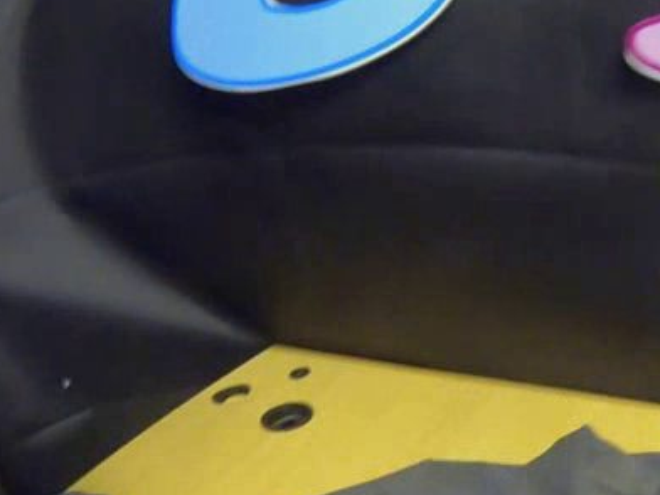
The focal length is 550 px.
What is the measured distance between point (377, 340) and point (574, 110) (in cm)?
33.5

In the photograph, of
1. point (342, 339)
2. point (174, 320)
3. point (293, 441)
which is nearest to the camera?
point (293, 441)

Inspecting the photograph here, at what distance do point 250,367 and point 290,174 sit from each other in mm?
299

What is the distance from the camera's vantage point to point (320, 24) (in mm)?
394

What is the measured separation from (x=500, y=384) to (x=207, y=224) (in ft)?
1.239

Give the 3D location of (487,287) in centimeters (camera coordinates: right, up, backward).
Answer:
(13.6, -3.9, -45.4)

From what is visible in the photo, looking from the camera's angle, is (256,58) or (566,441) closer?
(566,441)

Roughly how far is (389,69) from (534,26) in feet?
0.366

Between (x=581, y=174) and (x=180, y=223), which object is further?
(x=180, y=223)

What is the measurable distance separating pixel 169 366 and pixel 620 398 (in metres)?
0.558

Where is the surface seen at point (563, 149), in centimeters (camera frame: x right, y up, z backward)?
(15.5, 8.5, -35.8)

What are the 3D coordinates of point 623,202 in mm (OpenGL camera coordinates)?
(203, 45, -349)

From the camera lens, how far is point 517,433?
0.423 m

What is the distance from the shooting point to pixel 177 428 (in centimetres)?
55.0

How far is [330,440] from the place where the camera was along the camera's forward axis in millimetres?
471

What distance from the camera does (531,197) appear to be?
0.391 m

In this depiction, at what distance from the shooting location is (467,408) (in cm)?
47.9

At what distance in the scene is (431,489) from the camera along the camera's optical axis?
1.154 ft

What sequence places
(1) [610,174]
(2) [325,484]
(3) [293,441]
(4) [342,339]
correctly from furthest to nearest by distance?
(4) [342,339] > (3) [293,441] > (2) [325,484] > (1) [610,174]

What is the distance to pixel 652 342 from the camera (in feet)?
1.267

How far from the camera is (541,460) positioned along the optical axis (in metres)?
0.361

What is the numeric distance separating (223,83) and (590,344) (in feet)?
1.398

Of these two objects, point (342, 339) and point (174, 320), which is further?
point (174, 320)
